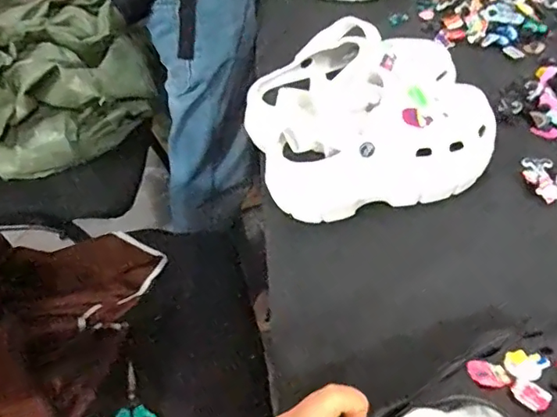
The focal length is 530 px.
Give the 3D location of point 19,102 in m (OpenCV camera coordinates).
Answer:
(-0.509, -0.208, 1.047)

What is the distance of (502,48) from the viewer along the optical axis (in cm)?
72.6

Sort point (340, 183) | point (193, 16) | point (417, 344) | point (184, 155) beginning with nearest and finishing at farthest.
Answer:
point (417, 344) → point (340, 183) → point (193, 16) → point (184, 155)

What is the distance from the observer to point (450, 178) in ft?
1.741

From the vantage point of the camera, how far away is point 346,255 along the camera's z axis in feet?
1.709

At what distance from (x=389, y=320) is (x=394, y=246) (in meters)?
0.075

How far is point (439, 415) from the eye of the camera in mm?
310

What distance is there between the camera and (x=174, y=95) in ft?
3.156

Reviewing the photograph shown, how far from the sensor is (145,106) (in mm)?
1250

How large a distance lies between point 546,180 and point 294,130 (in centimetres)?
26.8

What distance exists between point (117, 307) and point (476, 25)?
2.304ft

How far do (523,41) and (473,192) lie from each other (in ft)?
1.030

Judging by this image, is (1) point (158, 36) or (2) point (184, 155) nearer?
(1) point (158, 36)

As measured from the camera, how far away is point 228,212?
1.198m

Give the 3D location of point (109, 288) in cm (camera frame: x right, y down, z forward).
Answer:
(-27.7, 13.1, 87.1)

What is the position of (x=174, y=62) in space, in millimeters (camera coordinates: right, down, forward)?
(-178, -249, 910)

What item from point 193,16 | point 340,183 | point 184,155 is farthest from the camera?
point 184,155

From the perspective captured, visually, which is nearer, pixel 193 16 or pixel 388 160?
pixel 388 160

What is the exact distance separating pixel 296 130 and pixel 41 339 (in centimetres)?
54.1

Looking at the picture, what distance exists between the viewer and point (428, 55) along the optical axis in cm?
61.5

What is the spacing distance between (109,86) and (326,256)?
0.804 meters

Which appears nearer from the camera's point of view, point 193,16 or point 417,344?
point 417,344

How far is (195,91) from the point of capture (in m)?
0.937
